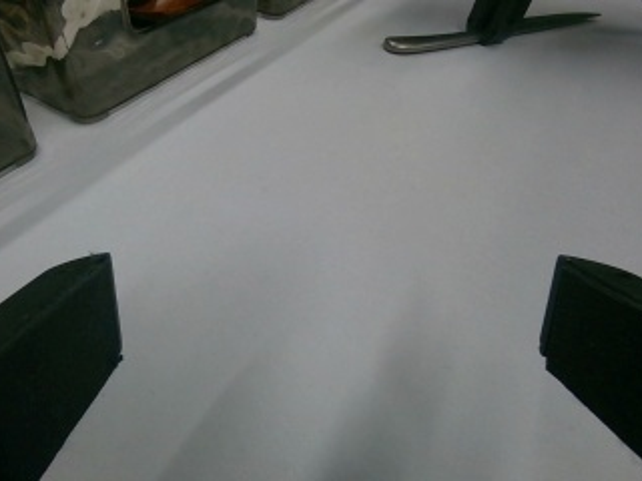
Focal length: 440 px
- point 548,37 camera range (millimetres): 362
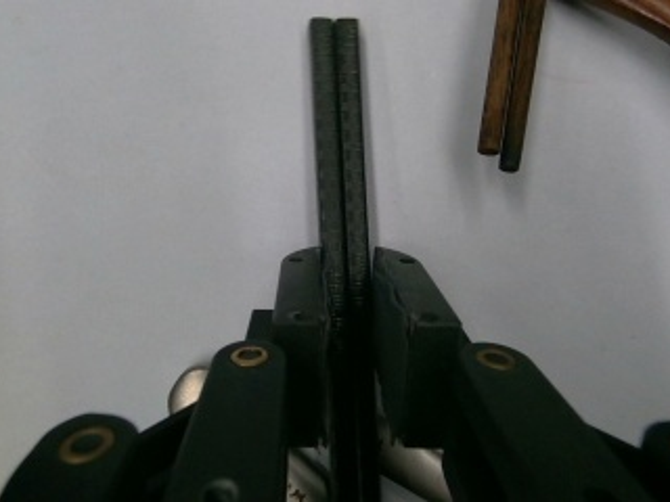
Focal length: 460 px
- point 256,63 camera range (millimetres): 117
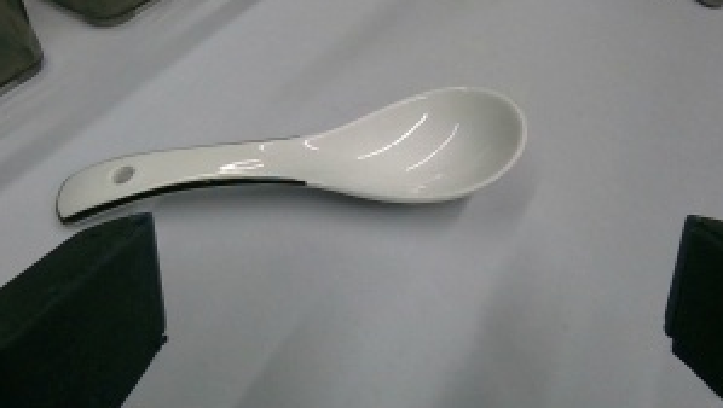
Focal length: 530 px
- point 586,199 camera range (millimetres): 175
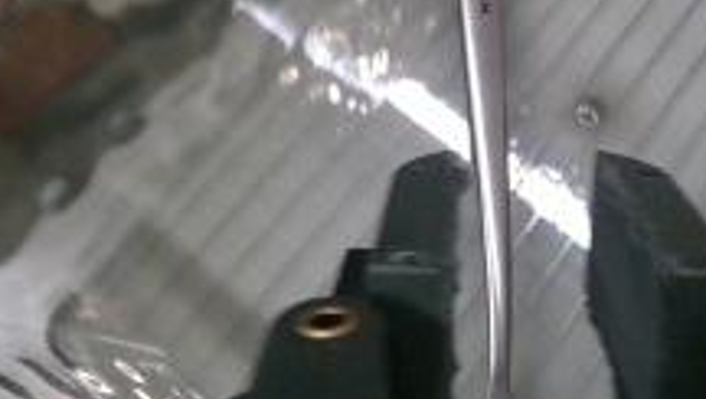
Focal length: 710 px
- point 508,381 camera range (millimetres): 162
